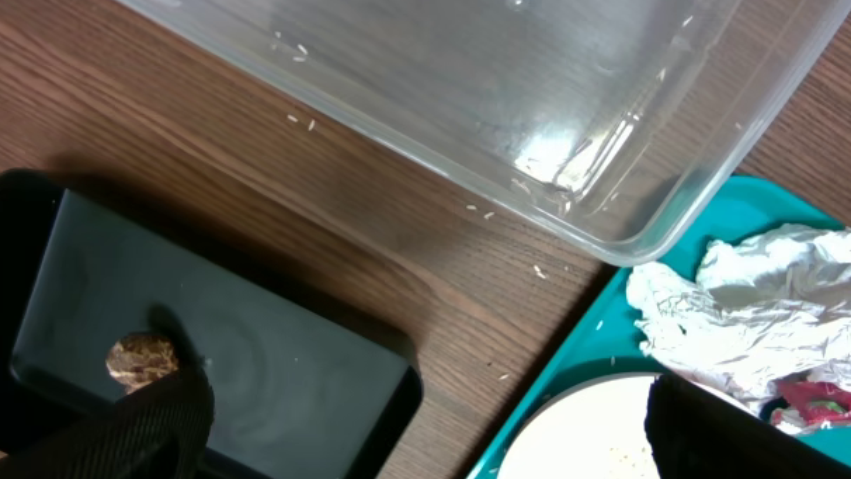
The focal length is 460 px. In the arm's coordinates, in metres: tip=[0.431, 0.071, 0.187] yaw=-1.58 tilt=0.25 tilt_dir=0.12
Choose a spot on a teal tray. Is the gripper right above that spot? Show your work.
Teal tray: pixel (753, 207)
Going straight down, the gripper lands at: (438, 219)
Offset right in the picture ≈ 0.184 m
Offset up in the picture ≈ 0.014 m
Picture right, in the arm's axes = (cos(yaw), sin(yaw)) = (cos(-1.58), sin(-1.58)) = (-0.009, -1.000)
Picture up, in the arm's axes = (-sin(yaw), cos(yaw)) = (1.000, -0.009)
Move = offset right × picture right + offset up × picture up = 0.184 × (-0.009, -1.000) + 0.014 × (1.000, -0.009) = (0.012, -0.184) m
Goal = tip + move = (0.431, 0.071) + (0.012, -0.184) = (0.443, -0.113) m
Distance to move = √(0.012² + (-0.184)²) = 0.184 m
Lined up (within 0.02 m)? 0.184 ≥ 0.02, so no
